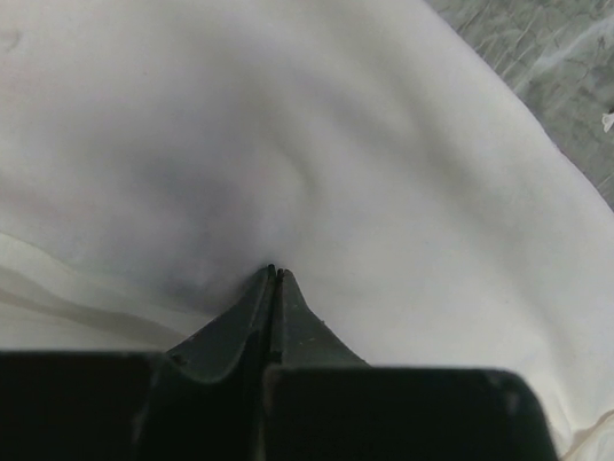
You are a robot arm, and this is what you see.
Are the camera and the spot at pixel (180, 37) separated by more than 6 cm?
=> yes
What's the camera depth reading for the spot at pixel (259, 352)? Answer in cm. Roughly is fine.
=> 8 cm
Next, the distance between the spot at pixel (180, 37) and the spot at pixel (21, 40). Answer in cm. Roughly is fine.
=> 4 cm
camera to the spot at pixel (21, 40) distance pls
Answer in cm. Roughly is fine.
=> 11 cm
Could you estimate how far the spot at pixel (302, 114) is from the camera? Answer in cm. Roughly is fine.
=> 14 cm
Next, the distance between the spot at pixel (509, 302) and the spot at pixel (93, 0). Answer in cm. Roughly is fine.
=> 20 cm
